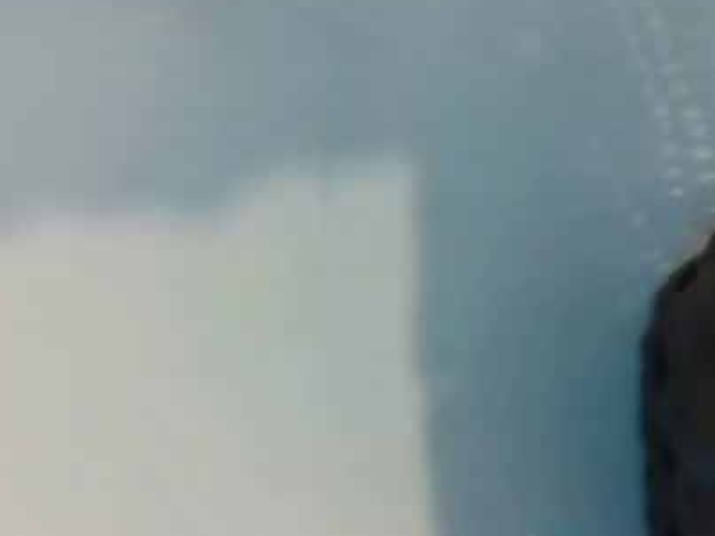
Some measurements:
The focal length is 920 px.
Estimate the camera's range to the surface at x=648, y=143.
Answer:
Approximately 9 inches
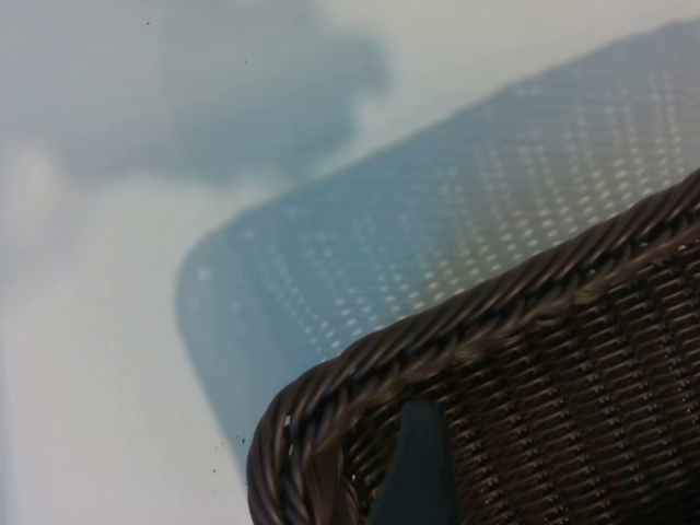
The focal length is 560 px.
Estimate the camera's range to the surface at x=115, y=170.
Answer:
Approximately 11 inches
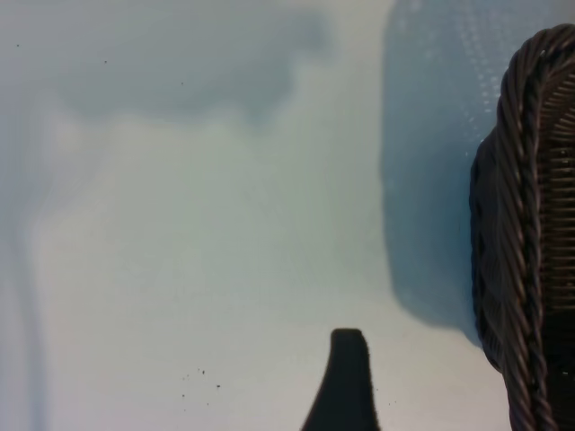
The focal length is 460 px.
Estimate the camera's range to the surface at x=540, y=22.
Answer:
Approximately 12 inches
